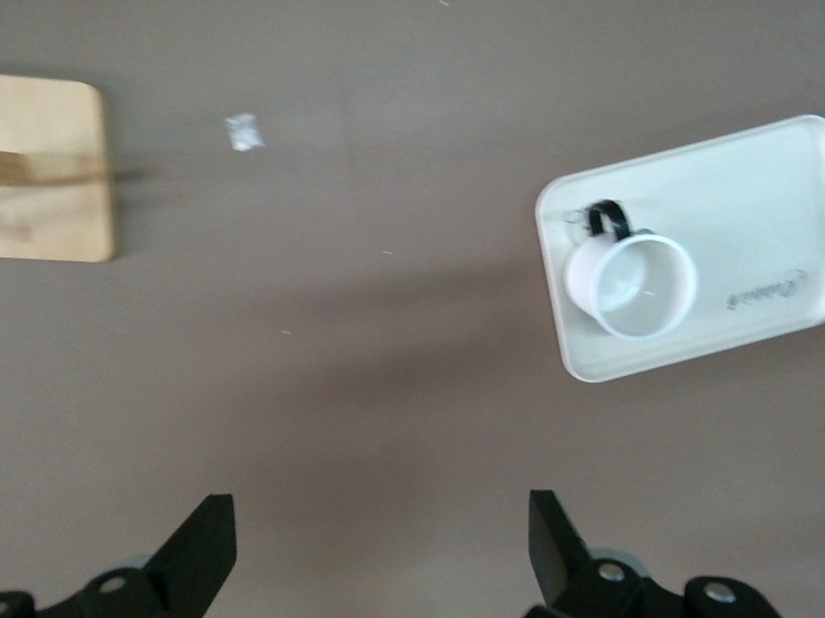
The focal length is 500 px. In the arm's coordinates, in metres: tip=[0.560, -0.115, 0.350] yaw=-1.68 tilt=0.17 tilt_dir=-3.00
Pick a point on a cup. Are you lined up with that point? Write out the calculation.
Cup: pixel (632, 283)
Spot straight below the gripper: (390, 287)
Offset right in the picture ≈ 0.253 m
Offset up in the picture ≈ -0.002 m
Picture right, in the arm's axes = (cos(yaw), sin(yaw)) = (cos(-1.68), sin(-1.68)) = (-0.109, -0.994)
Picture up, in the arm's axes = (-sin(yaw), cos(yaw)) = (0.994, -0.109)
Move = offset right · picture right + offset up · picture up = 0.253 · (-0.109, -0.994) + (-0.002) · (0.994, -0.109) = (-0.030, -0.251) m
Target = tip + move = (0.560, -0.115) + (-0.030, -0.251) = (0.530, -0.366) m
Distance to move = √((-0.030)² + (-0.251)²) = 0.253 m
Lined up (within 0.02 m)? 0.253 ≥ 0.02, so no
